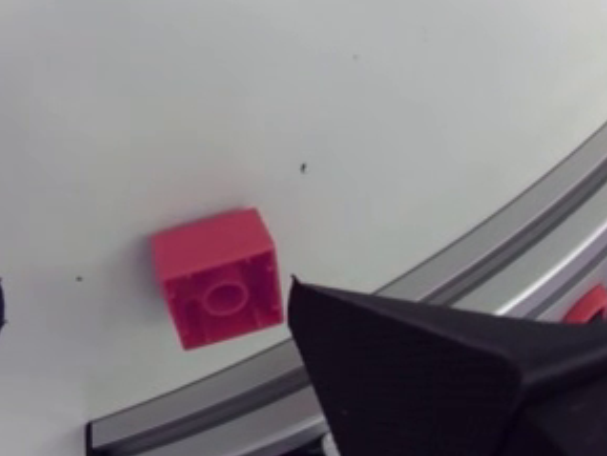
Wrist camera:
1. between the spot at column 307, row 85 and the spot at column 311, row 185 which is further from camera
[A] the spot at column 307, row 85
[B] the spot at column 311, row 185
B
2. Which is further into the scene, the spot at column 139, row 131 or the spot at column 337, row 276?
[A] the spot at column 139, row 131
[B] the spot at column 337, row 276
B
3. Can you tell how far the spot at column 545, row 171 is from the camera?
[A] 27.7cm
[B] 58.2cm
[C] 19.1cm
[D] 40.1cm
C
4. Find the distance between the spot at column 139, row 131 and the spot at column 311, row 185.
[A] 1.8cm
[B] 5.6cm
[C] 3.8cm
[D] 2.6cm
B
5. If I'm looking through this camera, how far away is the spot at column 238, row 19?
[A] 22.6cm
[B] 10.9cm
B
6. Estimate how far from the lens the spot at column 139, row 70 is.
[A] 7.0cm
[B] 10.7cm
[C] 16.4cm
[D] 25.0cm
B
